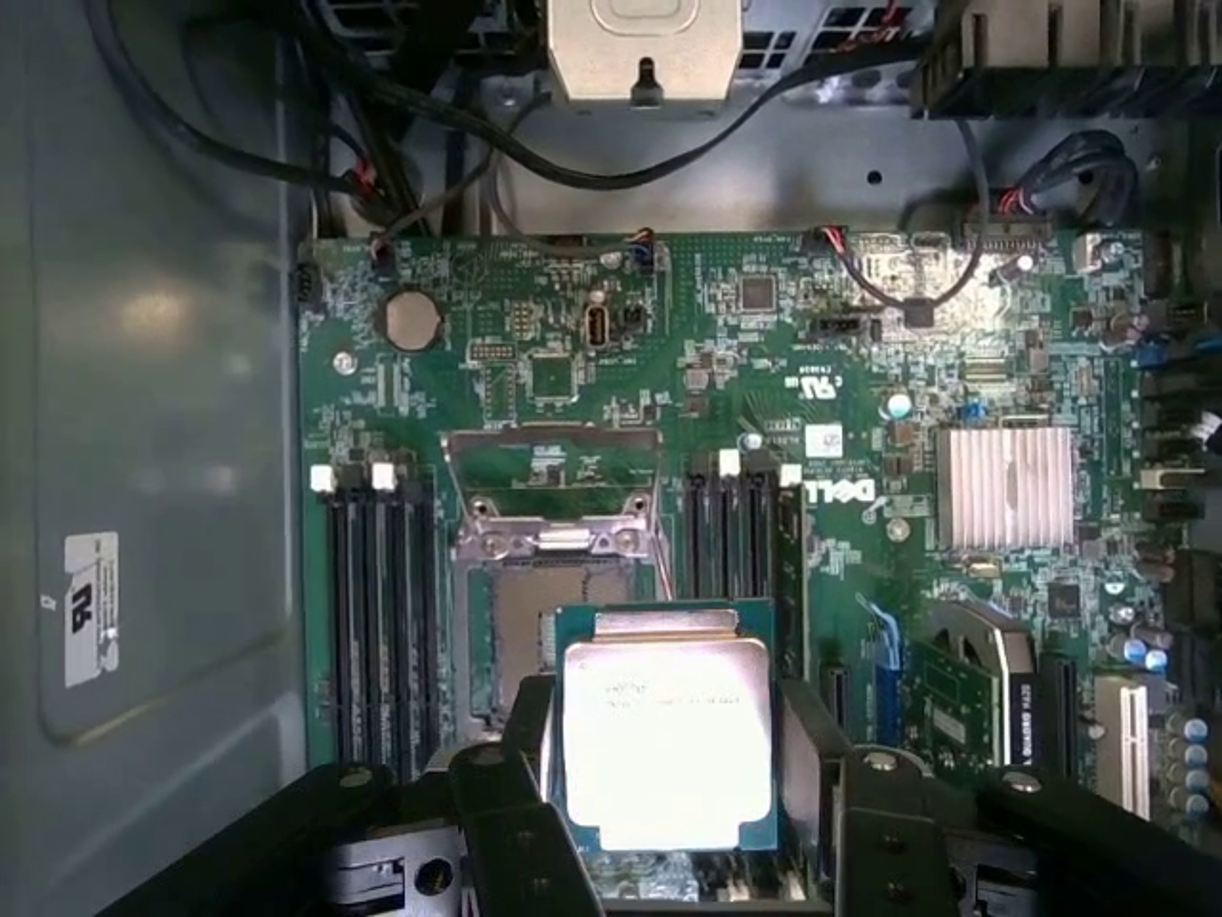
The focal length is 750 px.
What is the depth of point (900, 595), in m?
0.273
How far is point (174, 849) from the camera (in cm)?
18.6
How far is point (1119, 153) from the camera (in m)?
0.265
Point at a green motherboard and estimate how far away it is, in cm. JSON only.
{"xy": [707, 390], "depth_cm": 27.1}
